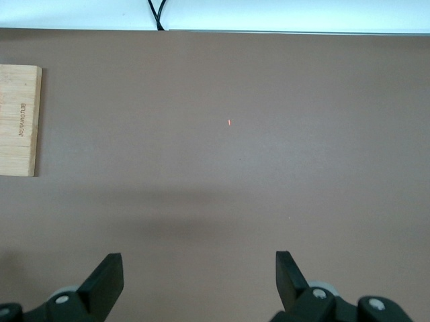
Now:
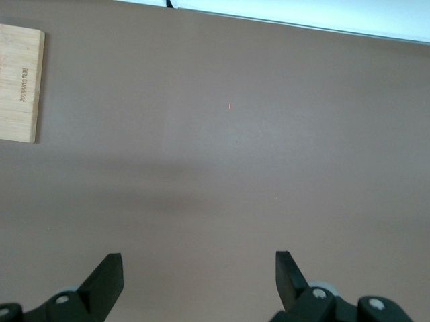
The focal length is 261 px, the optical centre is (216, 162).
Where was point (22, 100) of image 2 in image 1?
[21, 134]
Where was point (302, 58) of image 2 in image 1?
[302, 65]
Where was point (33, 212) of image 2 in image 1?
[33, 249]
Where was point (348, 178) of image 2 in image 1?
[369, 190]
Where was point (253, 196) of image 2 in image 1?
[263, 217]
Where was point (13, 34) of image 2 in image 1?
[12, 72]
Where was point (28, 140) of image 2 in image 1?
[27, 174]
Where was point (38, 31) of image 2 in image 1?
[35, 67]
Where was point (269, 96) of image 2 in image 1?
[271, 108]
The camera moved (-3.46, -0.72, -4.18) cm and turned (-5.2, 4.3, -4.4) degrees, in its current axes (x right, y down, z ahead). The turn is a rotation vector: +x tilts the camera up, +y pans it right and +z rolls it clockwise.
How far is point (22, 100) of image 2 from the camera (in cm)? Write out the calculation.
Match in image 1: (21, 134)
Lens distortion: small
Without the rotation = (21, 134) rotated by (5.2, -4.3, 4.4) degrees = (-11, 90)
Shift in x = -11 - 22 = -33 px
Pixels from centre = -11 - 216 = -227 px
Depth = (focal length * move right - pixels from centre * move ahead) / shift = (261 * (-3.46) - (-227) * (-4.18)) / (-33) = (-903.06 - 948.86) / (-33) = -1851.92 / (-33) = 56.1 cm
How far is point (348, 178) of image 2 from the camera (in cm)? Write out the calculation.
Match in image 1: (369, 190)
Lens distortion: small
Without the rotation = (369, 190) rotated by (5.2, -4.3, 4.4) degrees = (341, 176)
Shift in x = 341 - 348 = -7 px, too small to triangulate
Estimated depth ~ 59.6 cm
